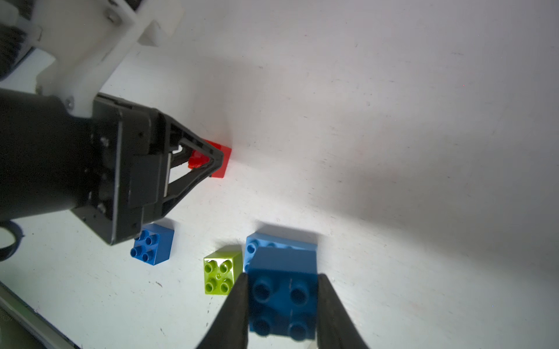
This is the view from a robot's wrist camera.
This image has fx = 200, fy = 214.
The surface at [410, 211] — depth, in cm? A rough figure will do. 16 cm
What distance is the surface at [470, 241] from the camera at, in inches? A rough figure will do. 6 in
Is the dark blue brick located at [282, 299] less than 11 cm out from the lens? Yes
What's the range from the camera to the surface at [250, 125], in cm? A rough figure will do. 20 cm
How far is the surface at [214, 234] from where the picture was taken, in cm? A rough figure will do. 21 cm
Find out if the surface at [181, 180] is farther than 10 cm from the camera Yes
